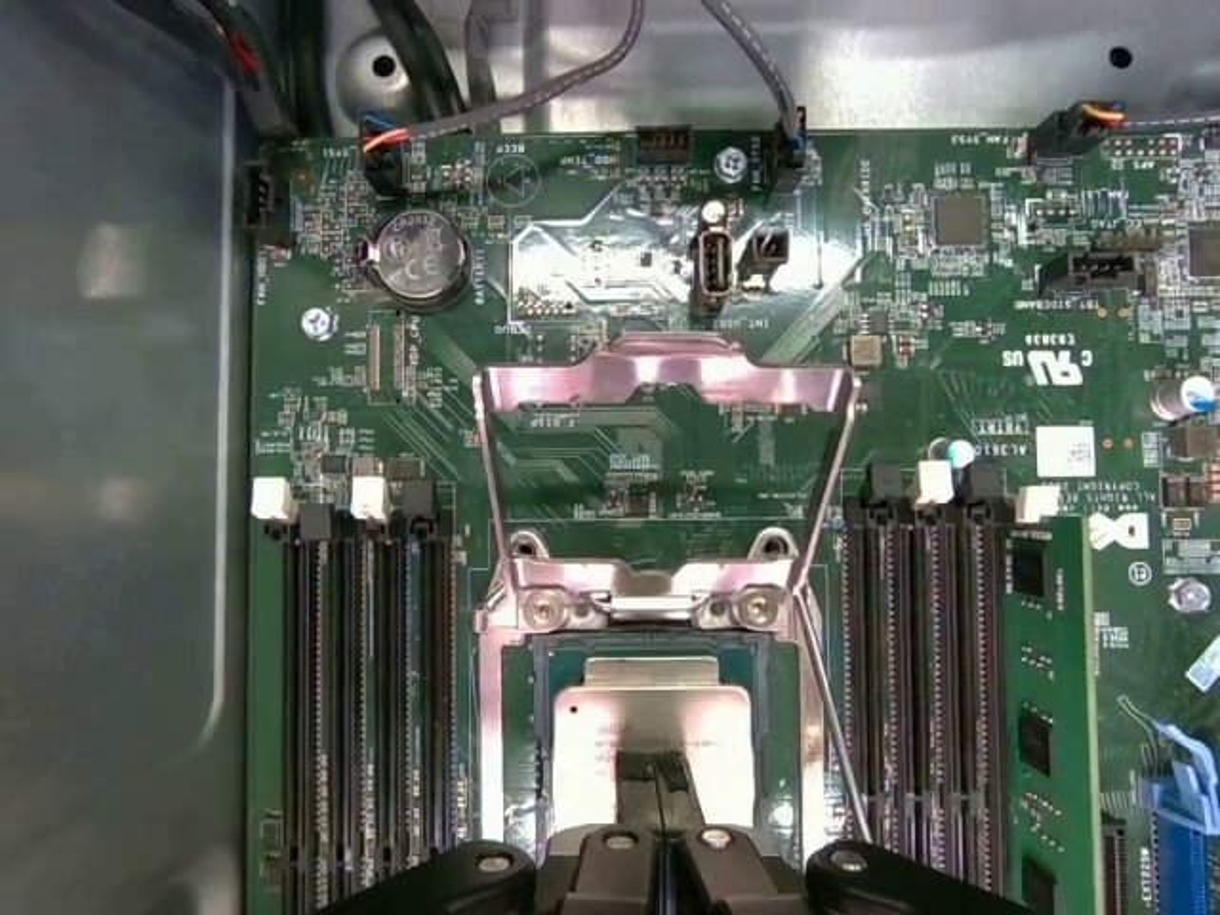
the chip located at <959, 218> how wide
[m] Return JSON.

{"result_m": 0.011}

